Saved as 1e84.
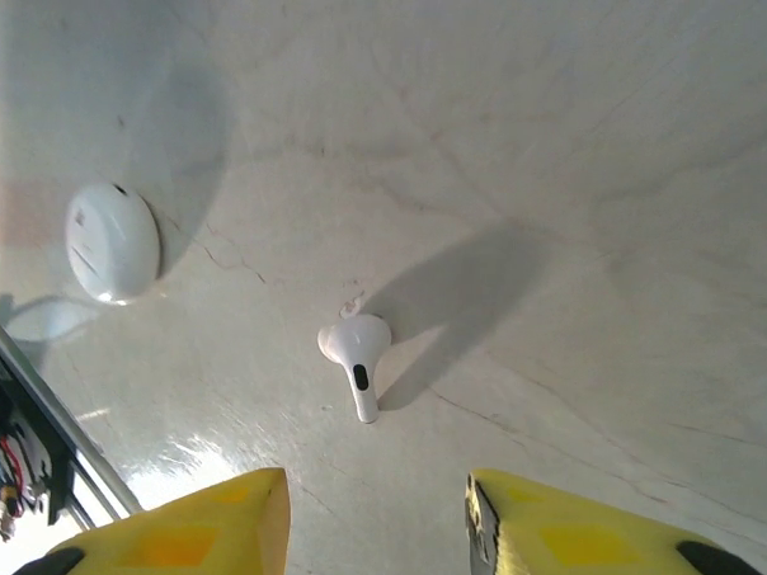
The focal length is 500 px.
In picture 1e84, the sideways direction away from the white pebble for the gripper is right.
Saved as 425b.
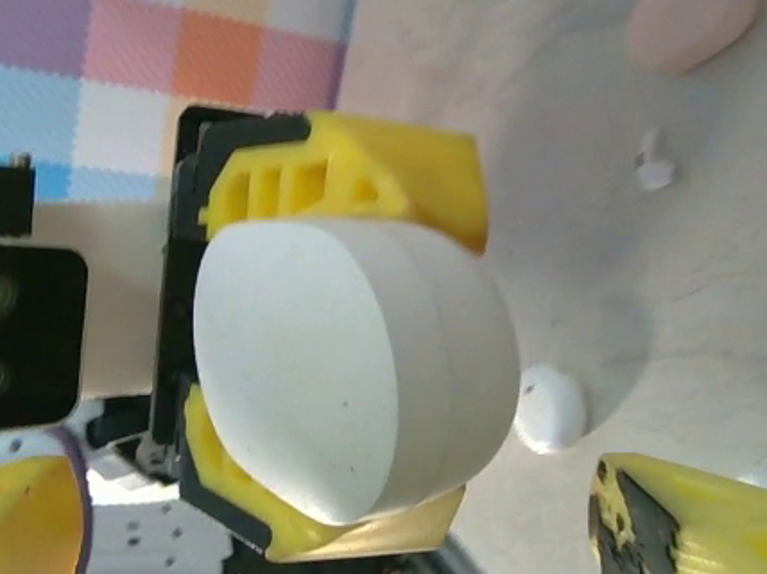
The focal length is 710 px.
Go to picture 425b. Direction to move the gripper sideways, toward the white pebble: right.
